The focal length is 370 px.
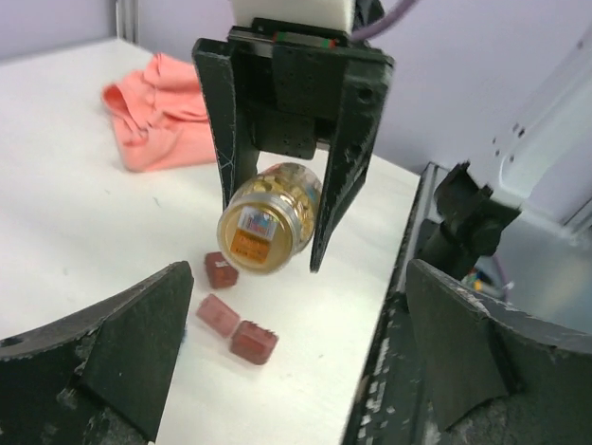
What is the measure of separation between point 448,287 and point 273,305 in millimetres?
309

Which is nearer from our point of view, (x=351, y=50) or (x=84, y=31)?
(x=351, y=50)

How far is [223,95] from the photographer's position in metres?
0.19

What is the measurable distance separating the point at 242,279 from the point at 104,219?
6.82 inches

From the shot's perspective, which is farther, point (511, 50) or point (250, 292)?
point (511, 50)

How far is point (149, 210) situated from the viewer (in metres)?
0.45

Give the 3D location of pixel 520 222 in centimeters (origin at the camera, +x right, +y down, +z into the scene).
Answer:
(41.7, 0.0, 67.2)

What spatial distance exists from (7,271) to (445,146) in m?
0.70

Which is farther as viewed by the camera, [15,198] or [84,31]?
[84,31]

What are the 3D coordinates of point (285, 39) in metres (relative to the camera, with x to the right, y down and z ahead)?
(-0.005, -0.090, 0.180)

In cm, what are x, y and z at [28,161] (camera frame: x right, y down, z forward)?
(-33.1, -7.5, 45.9)

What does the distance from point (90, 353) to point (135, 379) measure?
25 mm

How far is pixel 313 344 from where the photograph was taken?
0.38 meters

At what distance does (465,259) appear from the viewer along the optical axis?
44.7cm

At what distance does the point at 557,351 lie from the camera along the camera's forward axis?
61 millimetres

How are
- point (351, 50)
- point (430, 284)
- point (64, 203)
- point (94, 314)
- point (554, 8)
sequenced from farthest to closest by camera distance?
1. point (554, 8)
2. point (64, 203)
3. point (351, 50)
4. point (430, 284)
5. point (94, 314)

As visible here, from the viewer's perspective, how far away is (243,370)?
13.41 inches

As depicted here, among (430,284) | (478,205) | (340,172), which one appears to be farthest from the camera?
(478,205)

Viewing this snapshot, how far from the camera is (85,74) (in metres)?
0.65

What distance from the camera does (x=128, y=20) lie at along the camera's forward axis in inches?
31.75

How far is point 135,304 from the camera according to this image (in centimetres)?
9.9

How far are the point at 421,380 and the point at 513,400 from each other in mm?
342
